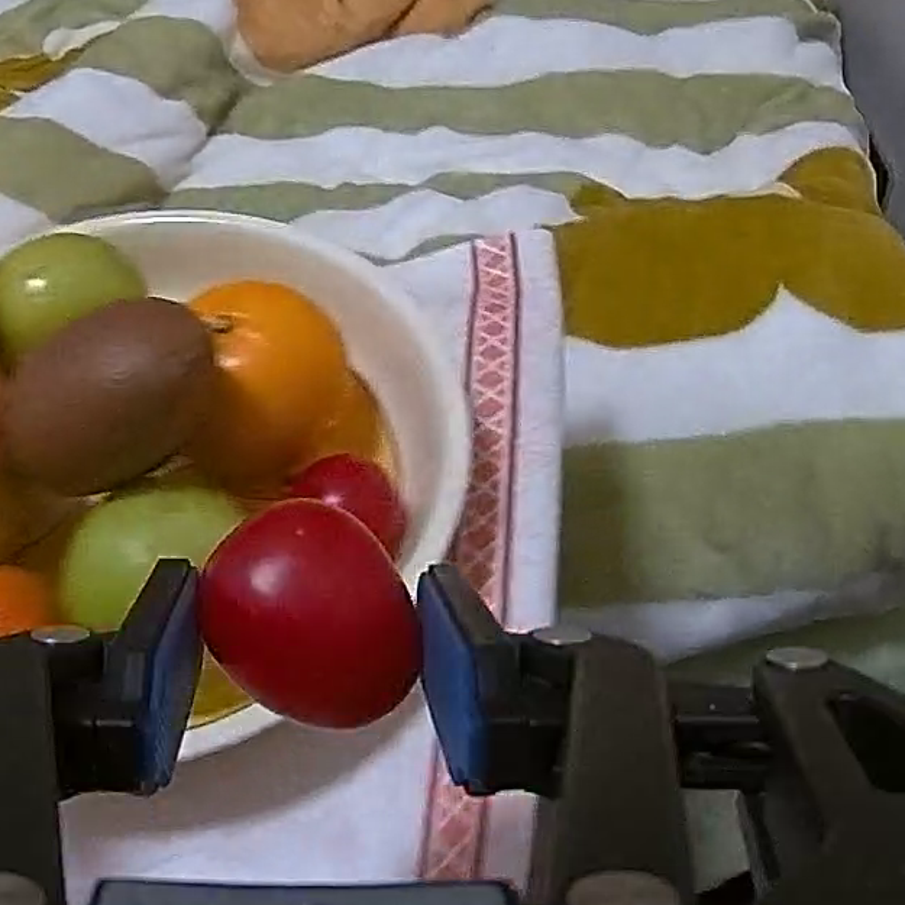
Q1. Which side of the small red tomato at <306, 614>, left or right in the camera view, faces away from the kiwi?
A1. right

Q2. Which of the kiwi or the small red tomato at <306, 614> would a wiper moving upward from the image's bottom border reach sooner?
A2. the small red tomato

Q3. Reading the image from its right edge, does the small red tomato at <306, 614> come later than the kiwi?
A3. no

